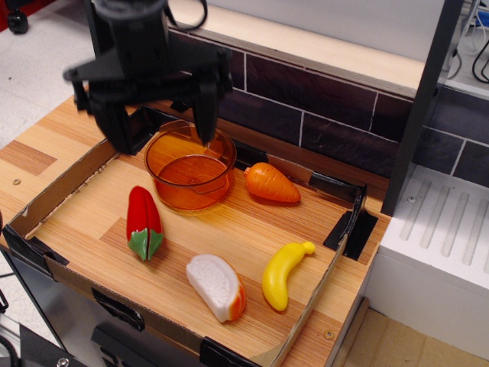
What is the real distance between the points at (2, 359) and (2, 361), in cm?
0.1
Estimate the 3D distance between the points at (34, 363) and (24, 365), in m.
0.005
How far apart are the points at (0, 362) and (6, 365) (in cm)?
0.4
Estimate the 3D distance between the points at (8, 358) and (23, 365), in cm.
1.1
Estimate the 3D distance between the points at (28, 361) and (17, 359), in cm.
0.7
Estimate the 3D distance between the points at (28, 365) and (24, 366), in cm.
0.2
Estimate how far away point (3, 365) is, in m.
0.26
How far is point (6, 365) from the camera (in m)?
0.26
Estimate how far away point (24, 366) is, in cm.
25.6
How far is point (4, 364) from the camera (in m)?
0.26
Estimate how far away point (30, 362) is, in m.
0.26
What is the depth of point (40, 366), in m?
0.26
